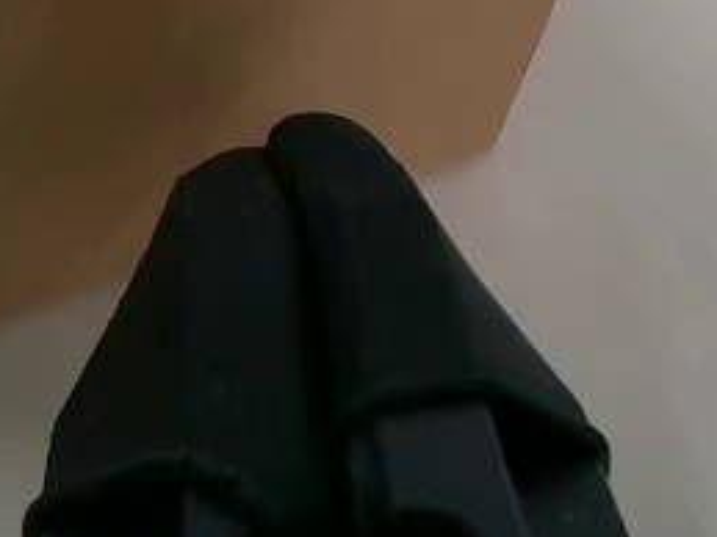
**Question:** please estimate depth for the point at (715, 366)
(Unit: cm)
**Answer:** It's 13.9 centimeters away.

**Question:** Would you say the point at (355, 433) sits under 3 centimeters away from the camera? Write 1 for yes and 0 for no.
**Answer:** 0

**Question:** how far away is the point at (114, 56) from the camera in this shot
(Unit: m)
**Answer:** Close to 0.094 meters.

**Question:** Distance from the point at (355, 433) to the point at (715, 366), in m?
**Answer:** Roughly 0.086 meters in a straight line.

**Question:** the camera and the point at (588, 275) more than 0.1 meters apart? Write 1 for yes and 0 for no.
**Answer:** 1

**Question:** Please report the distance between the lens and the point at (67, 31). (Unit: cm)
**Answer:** Depth: 9.0 centimeters.

